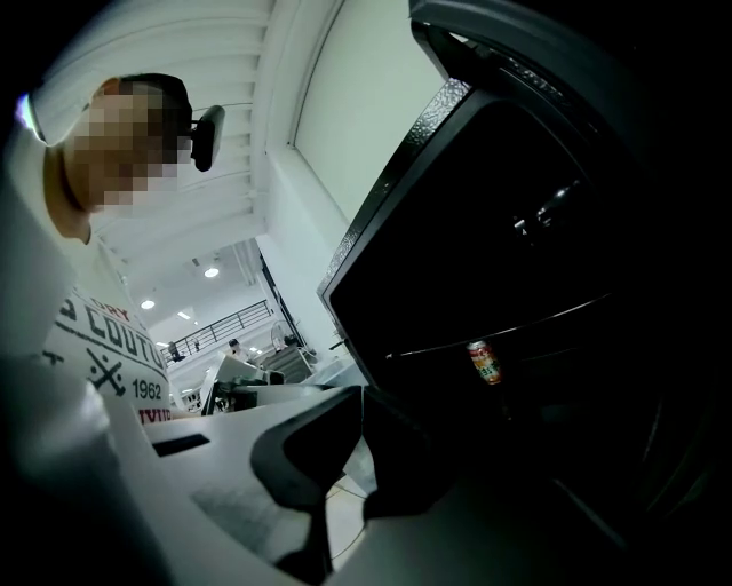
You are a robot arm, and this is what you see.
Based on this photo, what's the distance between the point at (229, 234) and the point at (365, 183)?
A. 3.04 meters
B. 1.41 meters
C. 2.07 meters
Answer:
C
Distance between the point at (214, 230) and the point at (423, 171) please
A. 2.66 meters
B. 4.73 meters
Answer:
A
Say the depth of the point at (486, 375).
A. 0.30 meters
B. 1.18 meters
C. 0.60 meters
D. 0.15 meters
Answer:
A
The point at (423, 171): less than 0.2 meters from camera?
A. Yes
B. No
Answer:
A
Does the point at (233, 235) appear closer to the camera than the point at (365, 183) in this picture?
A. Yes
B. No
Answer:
B
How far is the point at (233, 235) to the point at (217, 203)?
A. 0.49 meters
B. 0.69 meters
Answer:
A
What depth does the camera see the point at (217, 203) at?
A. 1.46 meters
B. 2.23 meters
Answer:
A
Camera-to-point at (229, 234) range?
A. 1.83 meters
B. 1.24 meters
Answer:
A
